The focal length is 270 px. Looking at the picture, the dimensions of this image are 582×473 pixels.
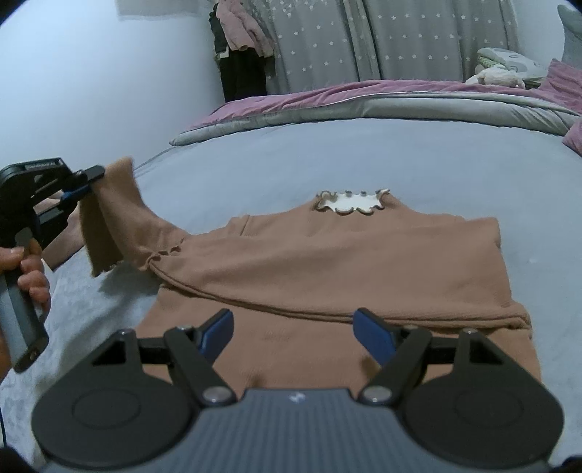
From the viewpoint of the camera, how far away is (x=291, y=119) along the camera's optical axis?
945 mm

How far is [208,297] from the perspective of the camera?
0.855 ft

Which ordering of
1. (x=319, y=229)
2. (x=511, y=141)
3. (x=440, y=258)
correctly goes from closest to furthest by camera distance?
(x=440, y=258) < (x=319, y=229) < (x=511, y=141)

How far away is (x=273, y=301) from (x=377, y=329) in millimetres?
142

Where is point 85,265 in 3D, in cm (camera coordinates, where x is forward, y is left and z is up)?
(41.3, 41.8, -3.3)

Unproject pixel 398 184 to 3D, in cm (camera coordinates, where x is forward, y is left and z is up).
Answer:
(38.6, -15.6, 9.9)

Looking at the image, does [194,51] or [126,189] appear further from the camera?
[194,51]

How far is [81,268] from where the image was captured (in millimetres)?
409

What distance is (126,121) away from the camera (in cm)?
147.4

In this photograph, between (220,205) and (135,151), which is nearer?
(220,205)

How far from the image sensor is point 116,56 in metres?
1.22

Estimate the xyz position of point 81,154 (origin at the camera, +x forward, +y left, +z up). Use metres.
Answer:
(1.237, 1.380, 0.608)

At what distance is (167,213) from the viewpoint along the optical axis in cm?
50.8

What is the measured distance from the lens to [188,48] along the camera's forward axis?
1742mm

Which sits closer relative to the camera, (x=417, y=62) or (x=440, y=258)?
(x=440, y=258)

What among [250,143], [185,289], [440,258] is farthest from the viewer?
[250,143]

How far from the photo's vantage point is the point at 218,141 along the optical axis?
3.378ft

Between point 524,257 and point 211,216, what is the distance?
44.8cm

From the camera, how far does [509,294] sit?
0.17m

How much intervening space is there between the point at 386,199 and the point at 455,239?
0.371 ft

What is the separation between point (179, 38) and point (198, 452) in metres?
2.65

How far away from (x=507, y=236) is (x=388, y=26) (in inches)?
85.03

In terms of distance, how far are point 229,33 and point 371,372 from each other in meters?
2.58
